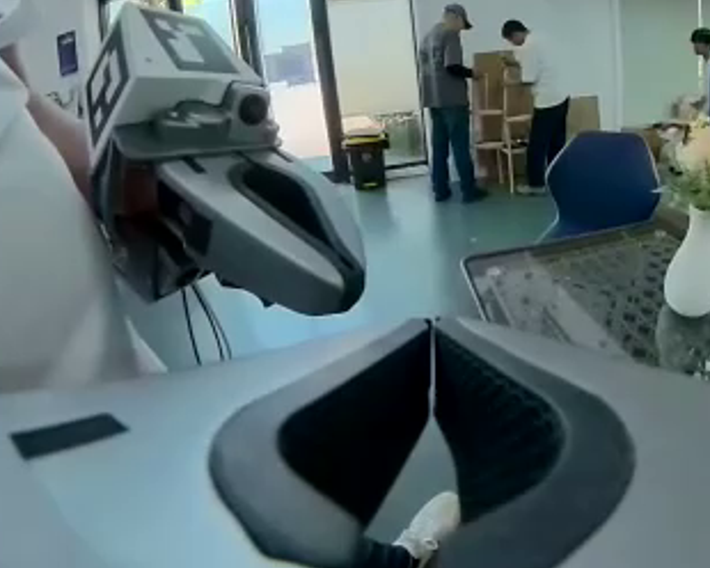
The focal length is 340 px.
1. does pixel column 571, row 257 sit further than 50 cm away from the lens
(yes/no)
Yes
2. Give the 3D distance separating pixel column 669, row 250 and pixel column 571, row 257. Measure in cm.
25.4 cm
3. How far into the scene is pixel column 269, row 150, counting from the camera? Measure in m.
0.203 m
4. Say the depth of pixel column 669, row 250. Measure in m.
0.626 m
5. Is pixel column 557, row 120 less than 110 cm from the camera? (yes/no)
No
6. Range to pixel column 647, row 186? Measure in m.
0.897 m
